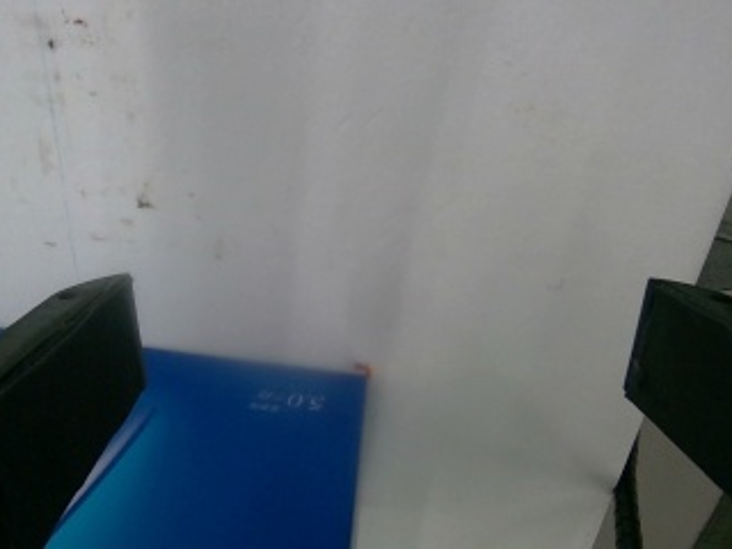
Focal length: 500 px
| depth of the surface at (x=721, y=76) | 19.9 cm |
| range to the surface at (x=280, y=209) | 22.7 cm |
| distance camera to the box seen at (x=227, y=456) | 19.8 cm |
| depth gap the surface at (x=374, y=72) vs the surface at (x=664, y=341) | 11.8 cm |
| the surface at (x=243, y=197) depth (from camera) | 22.5 cm |
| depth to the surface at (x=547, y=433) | 26.7 cm |
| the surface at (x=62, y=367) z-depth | 6.8 cm |
